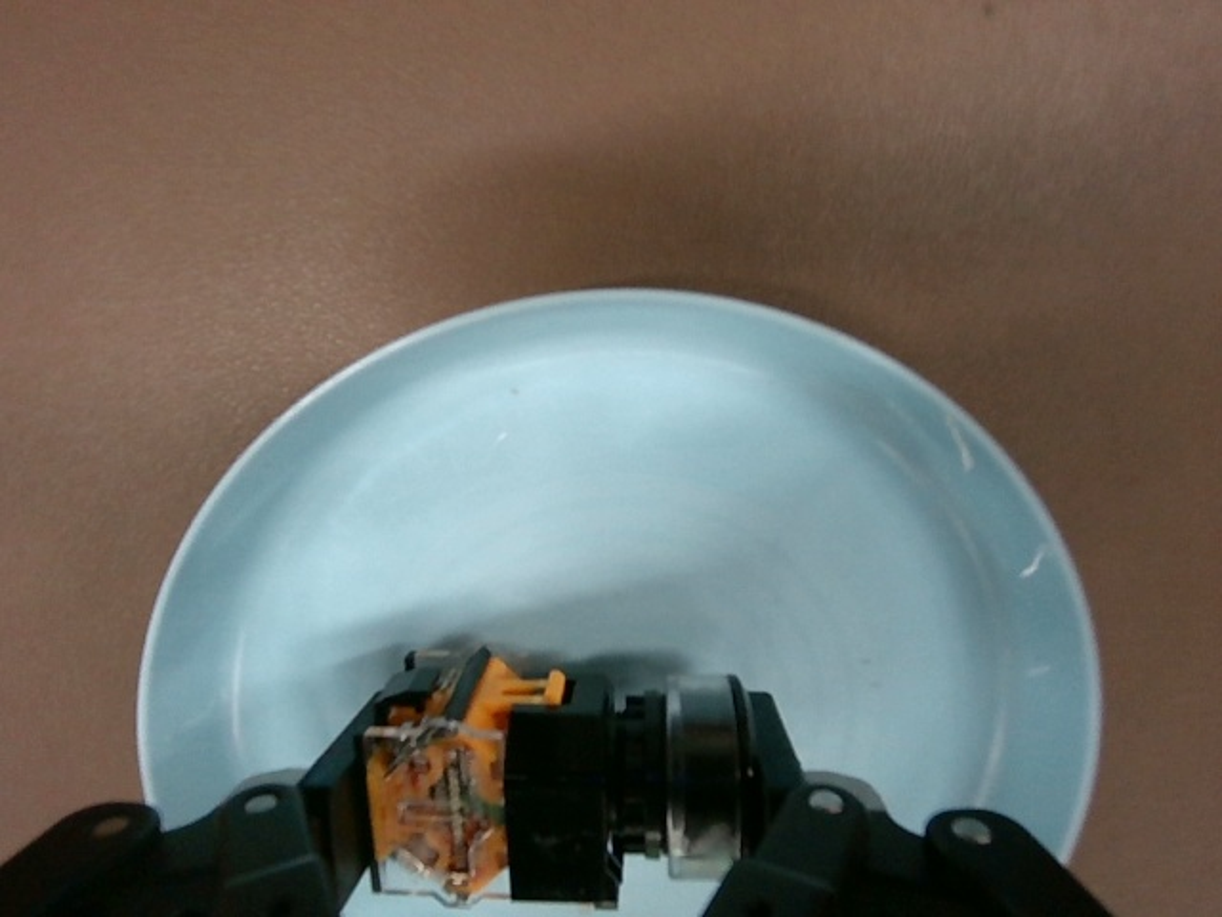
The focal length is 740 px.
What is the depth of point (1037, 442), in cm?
15.2
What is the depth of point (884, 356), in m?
0.132
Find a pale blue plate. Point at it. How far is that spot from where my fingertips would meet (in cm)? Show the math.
Where the fingertips would meet: at (570, 746), depth: about 16.4 cm
Pale blue plate: at (642, 482), depth: about 14.5 cm
Forward = object depth - fingertip depth = 14.5 - 16.4 = -1.9 cm
Right of the fingertips: about 1.5 cm
Down from the fingertips: about -5.9 cm
Total distance = sqrt(forward^2 + right^2 + down^2) = sqrt((-1.9)^2 + 1.5^2 + (-5.9)^2) = 6.4 cm
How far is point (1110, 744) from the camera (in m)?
0.170
